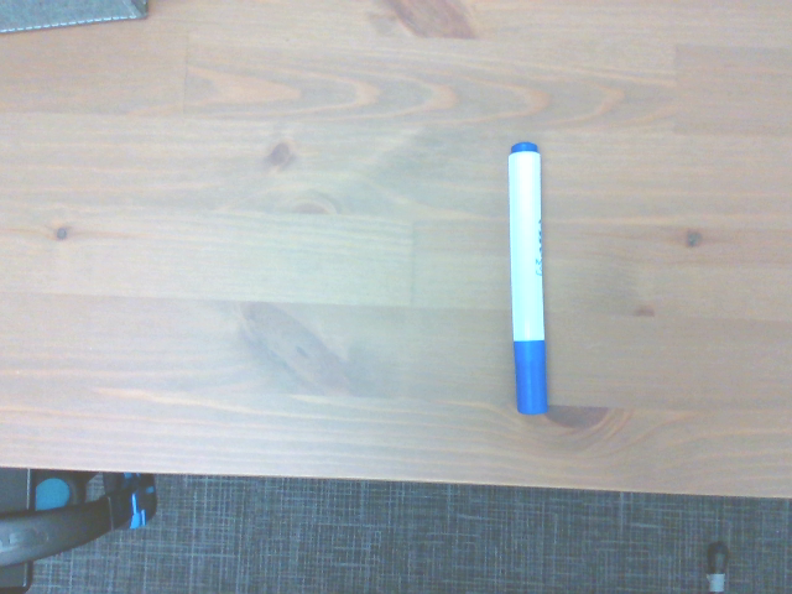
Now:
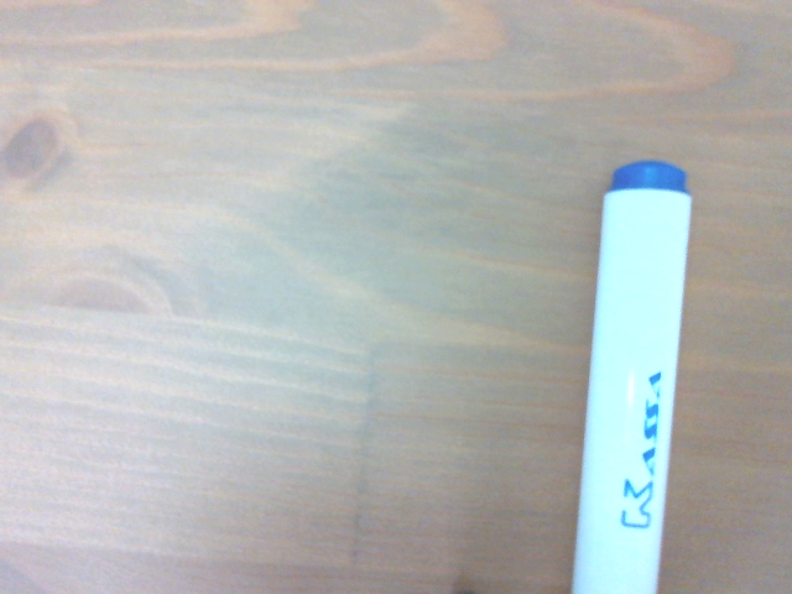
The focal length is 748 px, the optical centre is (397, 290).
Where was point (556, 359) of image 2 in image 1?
[485, 222]
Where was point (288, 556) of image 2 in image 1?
[387, 302]
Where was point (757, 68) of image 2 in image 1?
[558, 103]
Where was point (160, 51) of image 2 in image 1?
[325, 114]
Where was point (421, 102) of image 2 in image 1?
[426, 126]
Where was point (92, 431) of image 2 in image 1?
[310, 259]
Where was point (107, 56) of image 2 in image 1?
[305, 117]
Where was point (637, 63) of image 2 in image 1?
[510, 105]
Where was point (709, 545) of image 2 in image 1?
[549, 289]
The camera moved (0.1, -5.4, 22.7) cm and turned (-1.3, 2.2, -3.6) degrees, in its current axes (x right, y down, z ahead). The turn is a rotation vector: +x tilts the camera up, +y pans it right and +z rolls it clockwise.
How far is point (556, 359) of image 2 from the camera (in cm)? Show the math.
In image 1: (485, 222)
Lens distortion: small
Corrected for the turn = (485, 222) rotated by (1.3, -2.2, 3.6) degrees = (461, 210)
Parallax in y = 210 - 359 = -149 px
Pixels from centre = 210 - 290 = -80 px
Depth = (focal length × move down - pixels from centre × move ahead) / parallax = (748 × (-5.4) - (-80) × 22.7) / (-149) = (-4039.2 - (-1816)) / (-149) = -2223.2 / (-149) = 14.9 cm
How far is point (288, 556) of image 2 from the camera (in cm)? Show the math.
In image 1: (387, 302)
Lens distortion: small
Corrected for the turn = (387, 302) rotated by (1.3, -2.2, 3.6) degrees = (358, 283)
Parallax in y = 283 - 556 = -273 px
Pixels from centre = 283 - 290 = -7 px
Depth = (focal length × move down - pixels from centre × move ahead) / parallax = (748 × (-5.4) - (-7) × 22.7) / (-273) = (-4039.2 - (-158.9)) / (-273) = -3880.3 / (-273) = 14.2 cm
